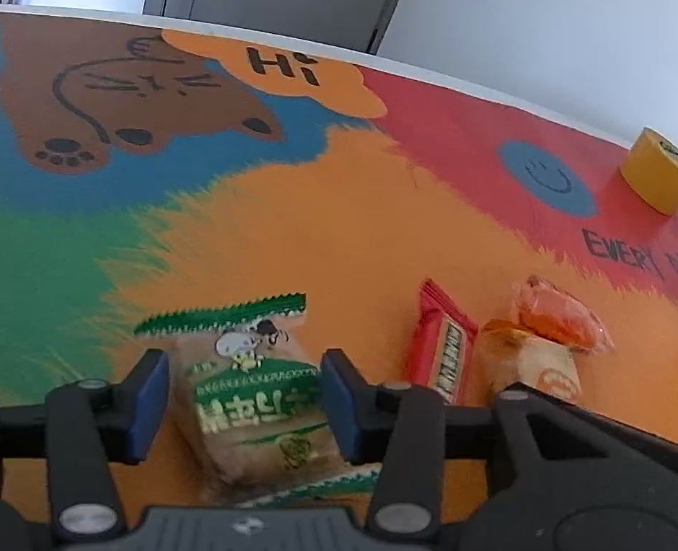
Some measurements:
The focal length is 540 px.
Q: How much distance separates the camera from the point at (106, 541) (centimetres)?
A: Looks like 5.4 centimetres.
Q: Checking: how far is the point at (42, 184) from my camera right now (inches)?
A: Maybe 8.1 inches.
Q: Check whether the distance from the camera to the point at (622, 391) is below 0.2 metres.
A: no
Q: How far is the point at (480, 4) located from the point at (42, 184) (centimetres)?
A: Around 142.1 centimetres.
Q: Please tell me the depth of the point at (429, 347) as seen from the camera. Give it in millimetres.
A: Its depth is about 199 millimetres.
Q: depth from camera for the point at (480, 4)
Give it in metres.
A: Roughly 1.321 metres from the viewpoint.
